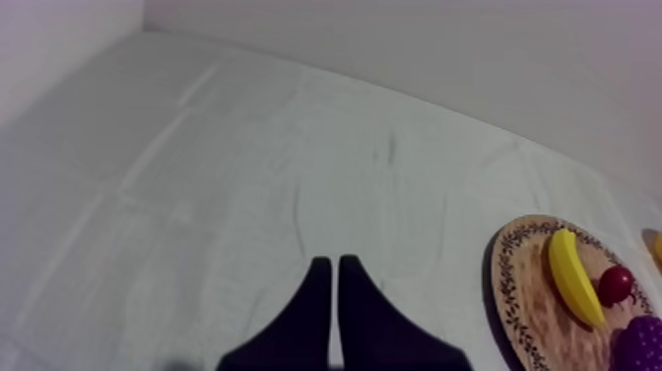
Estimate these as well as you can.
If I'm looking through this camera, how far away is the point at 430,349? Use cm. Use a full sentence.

The range from the camera to the point at 430,349 is 6.5 cm.

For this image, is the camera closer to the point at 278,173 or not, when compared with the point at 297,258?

No.

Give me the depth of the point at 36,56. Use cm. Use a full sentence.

The point at 36,56 lies at roughly 39.9 cm from the camera.

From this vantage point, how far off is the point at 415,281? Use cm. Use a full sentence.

Measured from the camera, the point at 415,281 is 36.5 cm away.

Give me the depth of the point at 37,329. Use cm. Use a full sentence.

The point at 37,329 appears at a camera distance of 22.6 cm.

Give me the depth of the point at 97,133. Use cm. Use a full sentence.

In camera coordinates, the point at 97,133 has a depth of 40.6 cm.

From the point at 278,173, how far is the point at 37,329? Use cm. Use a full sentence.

The actual distance between the point at 278,173 and the point at 37,329 is close to 30.1 cm.

